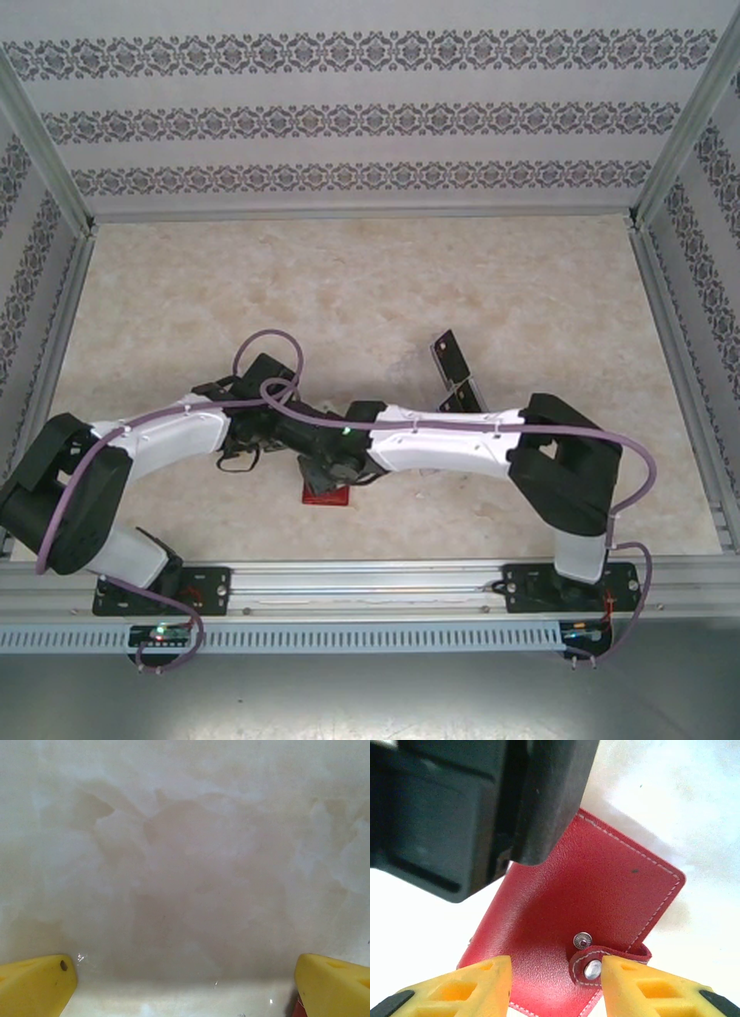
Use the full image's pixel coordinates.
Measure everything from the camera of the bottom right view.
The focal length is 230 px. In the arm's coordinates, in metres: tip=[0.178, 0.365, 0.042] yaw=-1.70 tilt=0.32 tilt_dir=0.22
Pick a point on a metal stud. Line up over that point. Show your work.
Metal stud: pixel (582, 940)
Spot straight below the gripper: (560, 950)
Gap right in the picture ~ 0.010 m
Gap up in the picture ~ 0.005 m
Picture right, in the arm's axes = (cos(yaw), sin(yaw)) = (cos(-1.70), sin(-1.70)) = (-0.129, -0.992)
Picture up, in the arm's axes = (-sin(yaw), cos(yaw)) = (0.992, -0.129)
Move = gap right * picture right + gap up * picture up = 0.010 * (-0.129, -0.992) + 0.005 * (0.992, -0.129) = (0.004, -0.011) m
New position = tip + move = (0.178, 0.365) + (0.004, -0.011) = (0.182, 0.354) m
Distance to move = sqrt(0.004**2 + (-0.011)**2) = 0.012 m
Lined up already (within 0.02 m)? 0.012 < 0.02, so yes
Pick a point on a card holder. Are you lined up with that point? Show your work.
Card holder: pixel (601, 890)
Spot straight below the gripper: (560, 950)
Gap right in the picture ~ 0.019 m
Gap up in the picture ~ 0.030 m
Picture right, in the arm's axes = (cos(yaw), sin(yaw)) = (cos(-1.70), sin(-1.70)) = (-0.129, -0.992)
Picture up, in the arm's axes = (-sin(yaw), cos(yaw)) = (0.992, -0.129)
Move = gap right * picture right + gap up * picture up = 0.019 * (-0.129, -0.992) + 0.030 * (0.992, -0.129) = (0.027, -0.023) m
New position = tip + move = (0.178, 0.365) + (0.027, -0.023) = (0.205, 0.342) m
Distance to move = sqrt(0.027**2 + (-0.023)**2) = 0.035 m
Lined up (within 0.02 m)? 0.035 >= 0.02, so no
